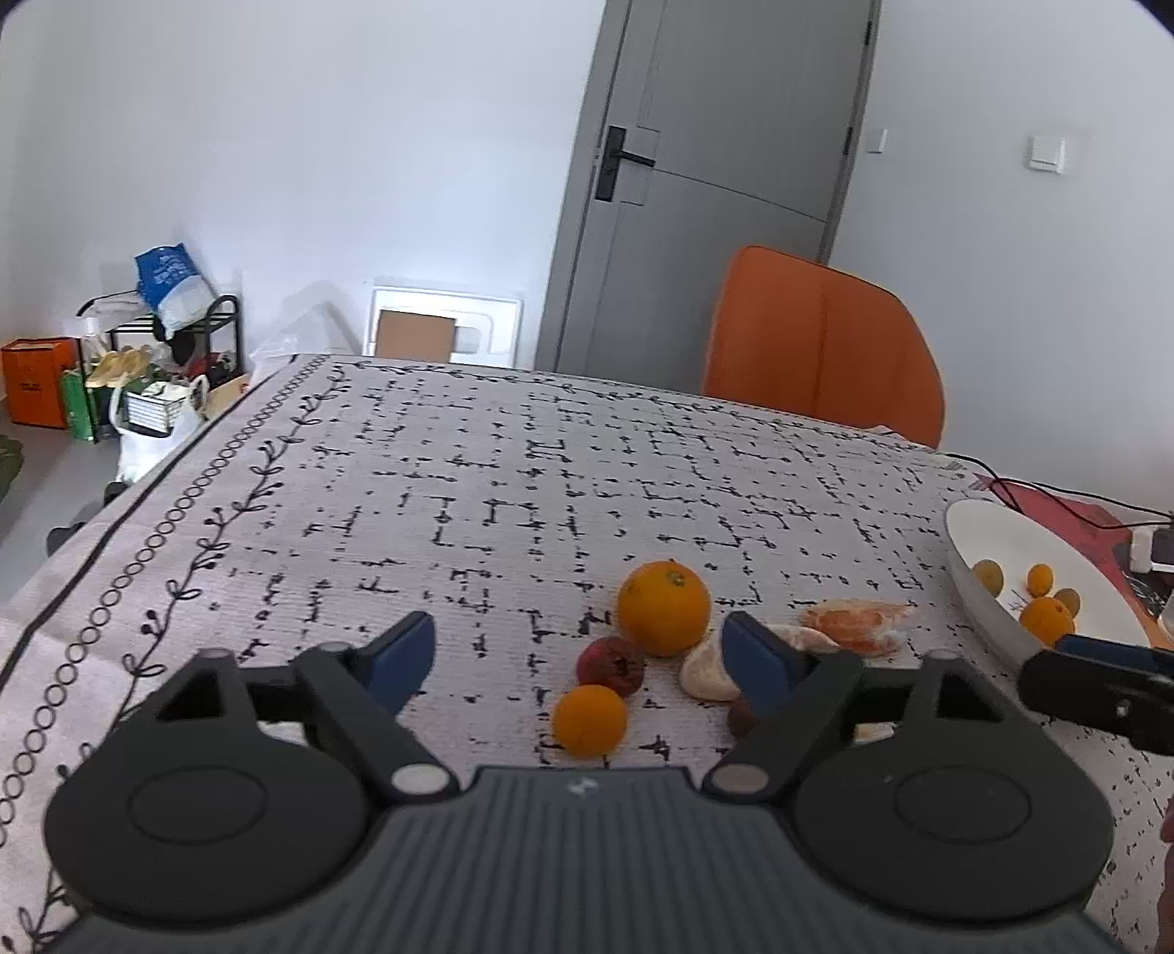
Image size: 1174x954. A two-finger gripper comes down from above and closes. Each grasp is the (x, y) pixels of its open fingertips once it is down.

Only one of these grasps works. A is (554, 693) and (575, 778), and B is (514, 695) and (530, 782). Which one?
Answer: A

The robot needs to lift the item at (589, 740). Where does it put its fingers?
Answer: [[550, 699], [627, 766]]

